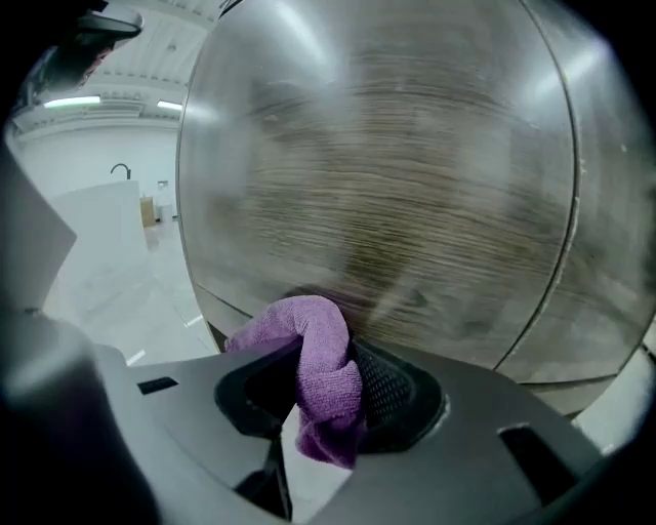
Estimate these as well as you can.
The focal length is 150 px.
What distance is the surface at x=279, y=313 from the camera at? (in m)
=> The camera is 0.104 metres from the surface at x=279, y=313.
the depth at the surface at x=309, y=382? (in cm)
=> About 7.5 centimetres.
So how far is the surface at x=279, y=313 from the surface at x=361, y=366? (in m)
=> Best guess: 0.066 metres.
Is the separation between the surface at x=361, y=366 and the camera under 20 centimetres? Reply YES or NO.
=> YES.
